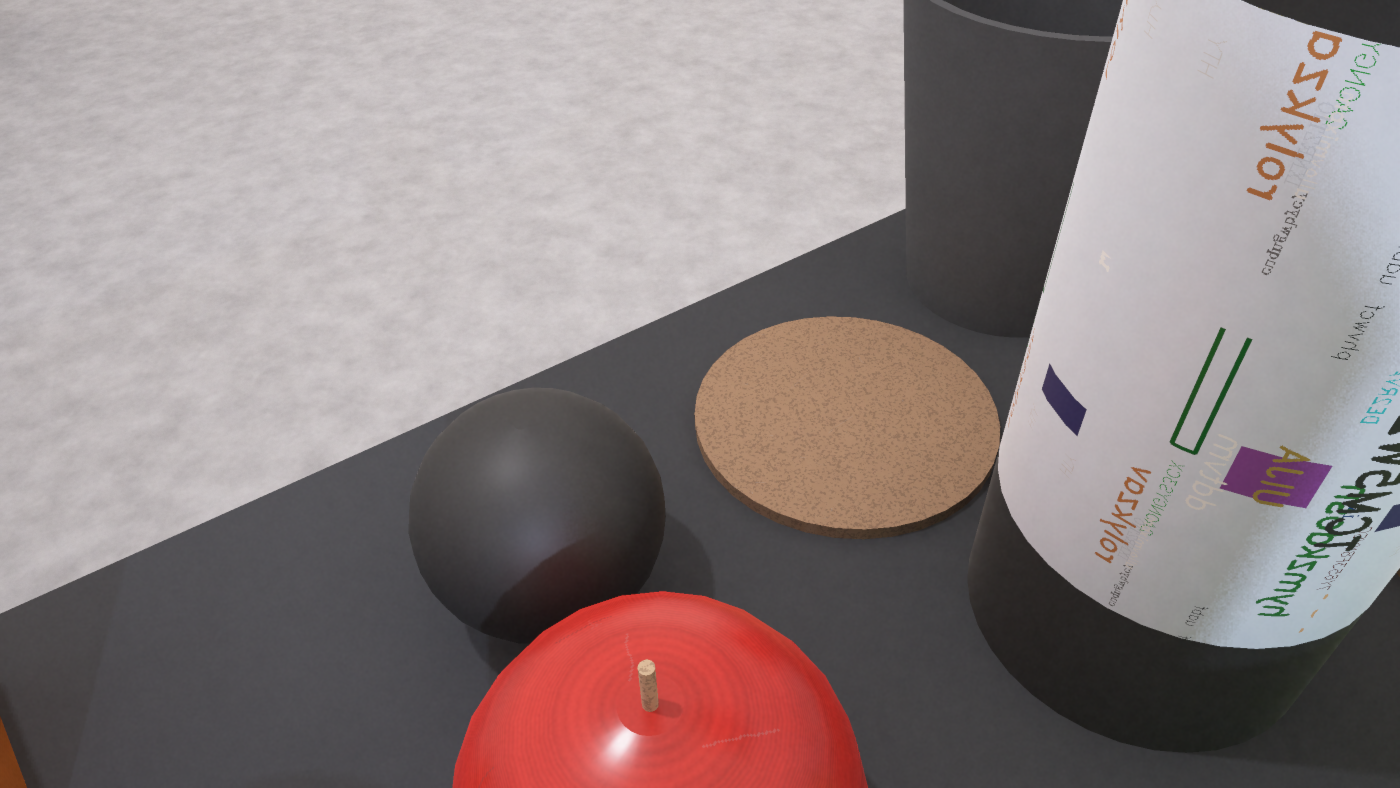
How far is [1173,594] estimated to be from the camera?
17.3cm

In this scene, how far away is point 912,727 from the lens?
21.0 centimetres

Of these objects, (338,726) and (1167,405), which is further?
(338,726)

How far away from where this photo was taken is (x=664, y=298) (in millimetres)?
1749

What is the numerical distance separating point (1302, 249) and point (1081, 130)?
0.129 metres

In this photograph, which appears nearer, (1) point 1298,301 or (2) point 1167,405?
(1) point 1298,301

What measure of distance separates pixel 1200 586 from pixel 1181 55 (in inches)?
3.59

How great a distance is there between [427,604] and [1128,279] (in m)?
0.172

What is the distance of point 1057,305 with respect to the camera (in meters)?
0.171

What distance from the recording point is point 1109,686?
0.197 metres

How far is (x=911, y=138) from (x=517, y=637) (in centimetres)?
18.0

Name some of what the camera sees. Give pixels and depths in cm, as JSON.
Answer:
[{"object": "coaster", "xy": [847, 427], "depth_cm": 27.1}]

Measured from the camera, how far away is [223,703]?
0.714 feet

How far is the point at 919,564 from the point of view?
0.793 ft

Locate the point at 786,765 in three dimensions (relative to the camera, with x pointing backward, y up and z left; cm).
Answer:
(-14.3, -5.5, -1.3)

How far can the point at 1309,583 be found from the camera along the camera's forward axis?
0.164 m

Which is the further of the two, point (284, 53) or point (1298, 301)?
point (284, 53)

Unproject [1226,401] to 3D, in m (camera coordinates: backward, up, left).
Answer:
(-0.145, -0.001, -0.079)
